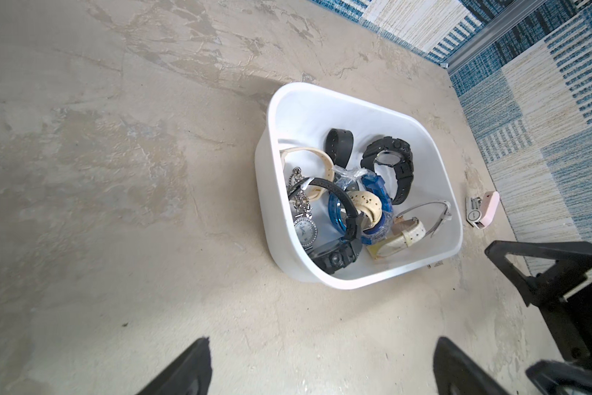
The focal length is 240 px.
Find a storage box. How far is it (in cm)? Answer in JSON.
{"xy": [273, 113], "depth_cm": 17.7}
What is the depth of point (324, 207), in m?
0.26
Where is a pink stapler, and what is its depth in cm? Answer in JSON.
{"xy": [481, 209], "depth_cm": 43.7}
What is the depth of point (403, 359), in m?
0.26
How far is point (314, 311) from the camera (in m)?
0.22
